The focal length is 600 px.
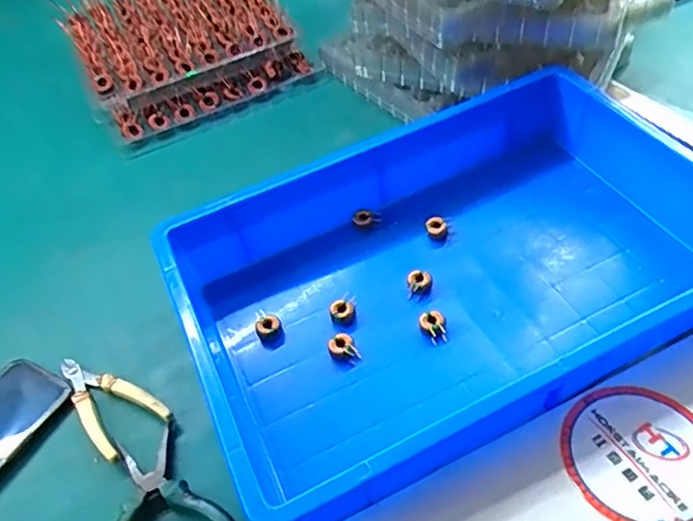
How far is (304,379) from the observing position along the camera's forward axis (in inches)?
19.36

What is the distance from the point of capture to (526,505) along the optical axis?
1.231 ft

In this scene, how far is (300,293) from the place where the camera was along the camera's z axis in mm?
545

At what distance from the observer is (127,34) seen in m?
0.837

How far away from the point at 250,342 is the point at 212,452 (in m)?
0.098

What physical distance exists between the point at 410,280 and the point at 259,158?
409 mm

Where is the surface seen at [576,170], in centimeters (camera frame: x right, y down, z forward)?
(23.1, -9.1, 60.3)

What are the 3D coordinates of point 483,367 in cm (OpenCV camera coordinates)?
(11.0, 8.6, 48.4)

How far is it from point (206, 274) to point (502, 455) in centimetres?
30.5

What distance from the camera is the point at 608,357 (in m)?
0.444

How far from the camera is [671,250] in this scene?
528 mm

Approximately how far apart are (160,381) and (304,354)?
12.5 centimetres

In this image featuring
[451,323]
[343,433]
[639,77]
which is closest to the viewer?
[343,433]

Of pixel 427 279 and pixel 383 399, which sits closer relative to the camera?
pixel 383 399

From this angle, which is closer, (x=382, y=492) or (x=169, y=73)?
(x=382, y=492)

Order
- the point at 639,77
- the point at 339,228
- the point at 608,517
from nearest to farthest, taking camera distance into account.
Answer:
the point at 608,517
the point at 339,228
the point at 639,77

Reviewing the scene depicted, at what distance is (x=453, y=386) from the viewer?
1.558ft

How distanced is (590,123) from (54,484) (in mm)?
572

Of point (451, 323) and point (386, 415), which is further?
point (451, 323)

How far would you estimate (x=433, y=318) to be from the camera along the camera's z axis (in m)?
0.505

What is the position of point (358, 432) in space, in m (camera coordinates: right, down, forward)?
(0.009, 0.131, 0.457)

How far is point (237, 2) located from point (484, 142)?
17.69 inches

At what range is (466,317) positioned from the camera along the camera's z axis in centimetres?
51.8
